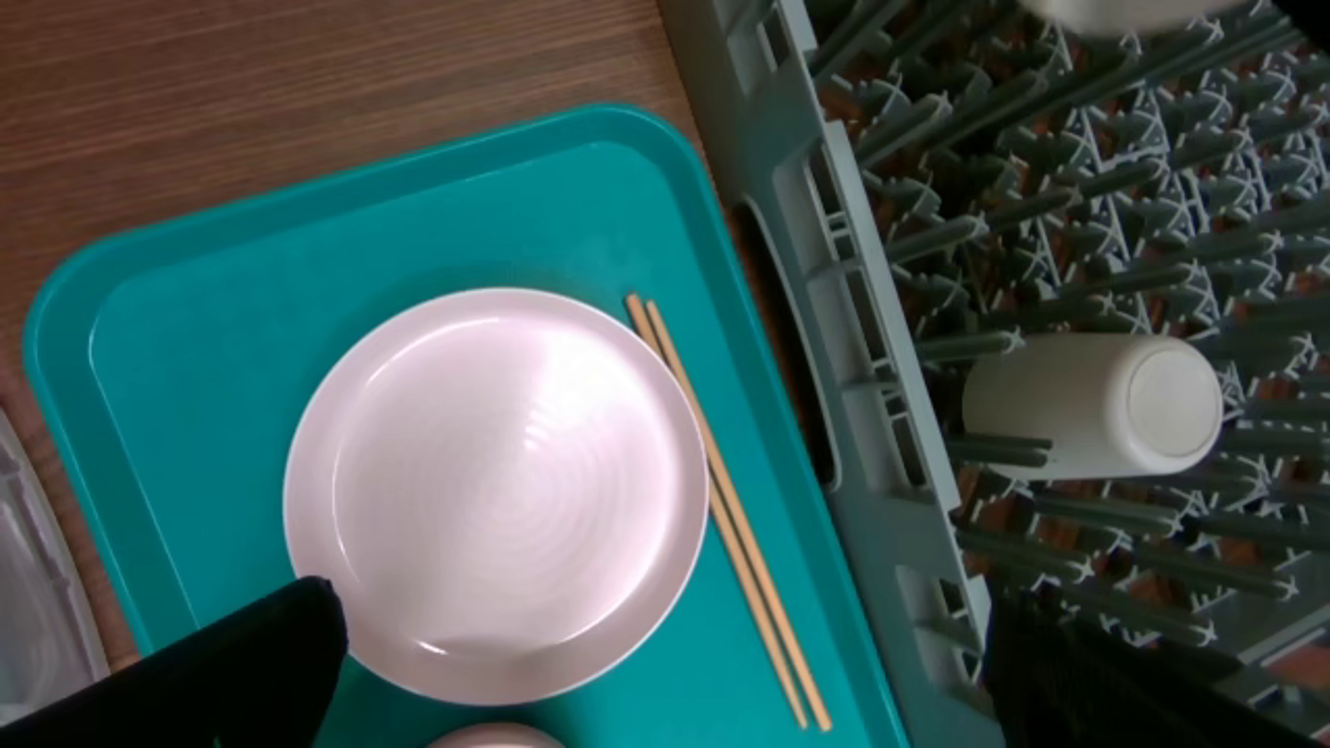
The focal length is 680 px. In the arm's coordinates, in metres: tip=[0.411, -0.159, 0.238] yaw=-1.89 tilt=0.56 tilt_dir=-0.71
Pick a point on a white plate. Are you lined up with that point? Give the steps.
White plate: at (495, 501)
Going straight down, the gripper lands at: (549, 475)
Error right in the picture ≈ -0.024 m
Error up in the picture ≈ -0.012 m
Picture right, in the arm's axes = (cos(yaw), sin(yaw)) = (cos(-1.89), sin(-1.89)) = (-0.314, -0.949)
Picture up, in the arm's axes = (-sin(yaw), cos(yaw)) = (0.949, -0.314)
Move = error right × picture right + error up × picture up = -0.024 × (-0.314, -0.949) + (-0.012) × (0.949, -0.314) = (-0.004, 0.027) m
Target = tip + move = (0.411, -0.159) + (-0.004, 0.027) = (0.407, -0.132) m
Distance to move = √((-0.004)² + 0.027²) = 0.027 m
Lined up (within 0.02 m)? 0.027 ≥ 0.02, so no
